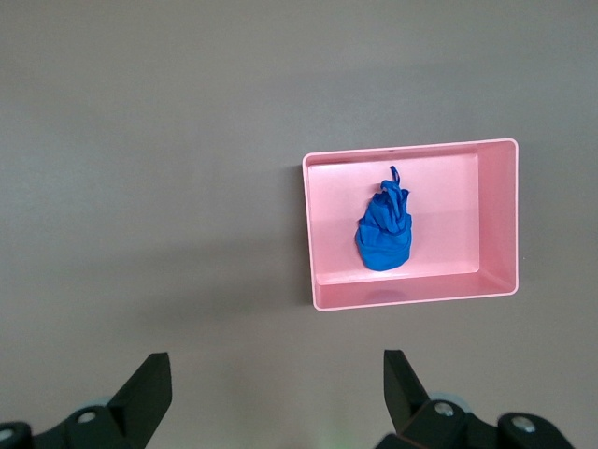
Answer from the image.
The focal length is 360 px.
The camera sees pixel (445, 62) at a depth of 0.604 m.
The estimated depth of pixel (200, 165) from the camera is 0.621 m.
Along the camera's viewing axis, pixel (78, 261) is 0.640 m out.
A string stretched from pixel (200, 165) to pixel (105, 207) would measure 0.184 m.
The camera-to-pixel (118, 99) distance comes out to 0.604 m.
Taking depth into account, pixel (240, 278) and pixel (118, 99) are 0.368 m apart.
